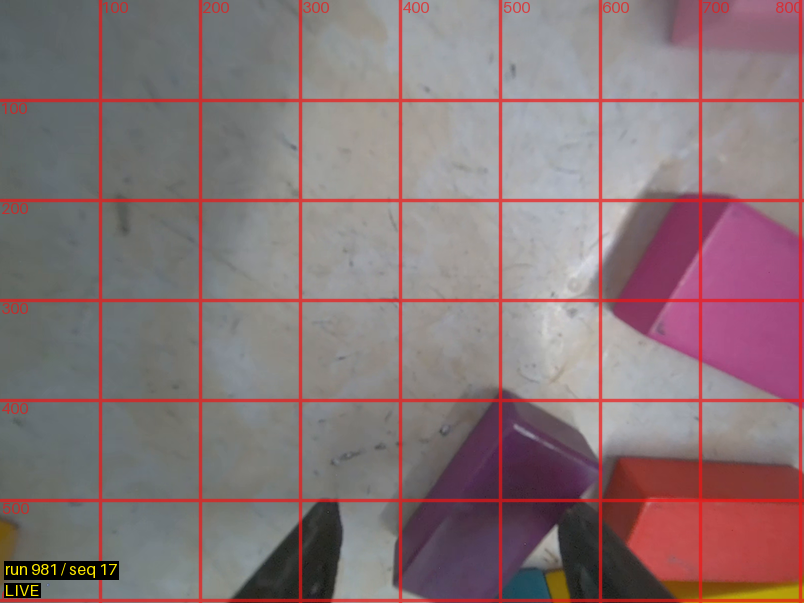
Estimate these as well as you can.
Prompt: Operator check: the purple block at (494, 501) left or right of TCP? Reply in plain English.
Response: right

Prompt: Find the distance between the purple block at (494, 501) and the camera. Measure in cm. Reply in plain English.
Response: I'd estimate 8.1 cm.

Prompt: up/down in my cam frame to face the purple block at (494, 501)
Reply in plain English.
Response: It has to go up to point at the purple block at (494, 501).

